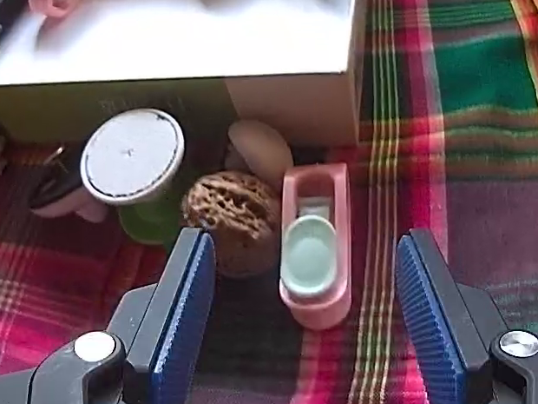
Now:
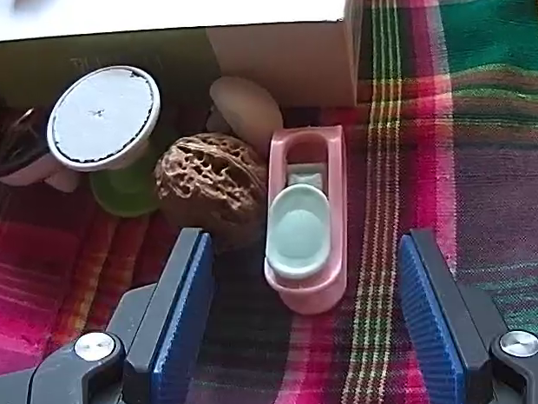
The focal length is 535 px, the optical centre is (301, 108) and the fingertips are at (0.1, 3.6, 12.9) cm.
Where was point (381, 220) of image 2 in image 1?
[381, 246]
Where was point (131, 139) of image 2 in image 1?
[158, 176]
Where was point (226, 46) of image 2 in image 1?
[241, 93]
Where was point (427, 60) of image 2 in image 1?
[422, 102]
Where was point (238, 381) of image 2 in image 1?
[254, 389]
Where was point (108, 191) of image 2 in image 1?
[135, 222]
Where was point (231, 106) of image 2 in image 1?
[248, 147]
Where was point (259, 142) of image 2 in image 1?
[273, 179]
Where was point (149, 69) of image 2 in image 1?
[173, 113]
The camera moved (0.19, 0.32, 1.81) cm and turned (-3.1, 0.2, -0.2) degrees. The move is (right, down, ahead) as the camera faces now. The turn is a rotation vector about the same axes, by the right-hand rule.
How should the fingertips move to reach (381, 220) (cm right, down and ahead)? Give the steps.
In image 1: (381, 246)
Lens distortion: small
With the camera's turn undone = (381, 246) rotated by (3.1, -0.2, 0.2) degrees = (378, 216)
Shift in y = 216 - 220 = -4 px, too small to triangulate
Depth ≈ 13.6 cm
Right of the camera = (x - centre x) × depth / focal length = (381 - 301) × 13.6 / 535 = 2.0 cm
Down from the camera = (y - centre y) × depth / focal length = (220 - 108) × 13.6 / 535 = 2.8 cm
From the fingertips = (right, down, depth) - fingertips = (2.0, 2.8, 13.6) - (0.1, 3.6, 12.9) = (1.9, -0.8, 0.7) cm
Between the fingers? maybe
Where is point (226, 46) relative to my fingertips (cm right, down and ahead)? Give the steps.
In image 1: (241, 93)
Lens distortion: small
With the camera's turn undone = (241, 93) rotated by (3.1, -0.2, 0.2) degrees = (239, 64)
Shift in y = 64 - 46 = 18 px
Pixels from centre = 64 - 108 = -44 px
Depth = (focal length × move down - pixels from centre × move ahead) / shift = (535 × 0.32 - (-44) × 1.81) / 18 = (171.2 - (-79.64)) / 18 = 250.84 / 18 = 13.9 cm
Right of the camera = (x - centre x) × depth / focal length = (226 - 301) × 13.9 / 535 = -1.9 cm
Down from the camera = (y - centre y) × depth / focal length = (46 - 108) × 13.9 / 535 = -1.6 cm
From the fingertips = (right, down, depth) - fingertips = (-1.9, -1.6, 13.9) - (0.1, 3.6, 12.9) = (-2.0, -5.2, 1.0) cm
Between the fingers? no
